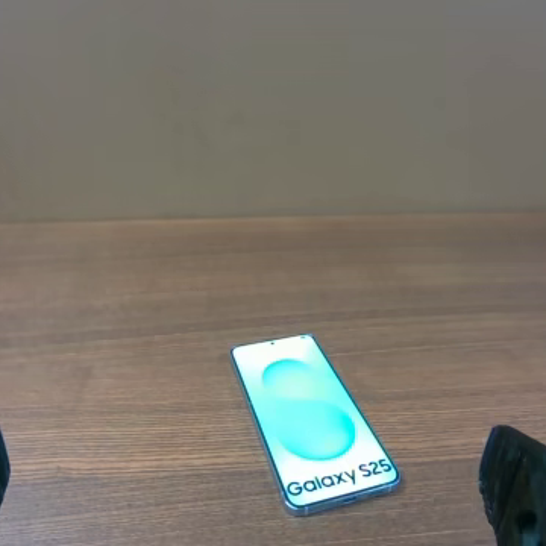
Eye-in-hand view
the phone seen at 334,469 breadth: 7 centimetres.
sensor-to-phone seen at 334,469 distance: 29 centimetres.
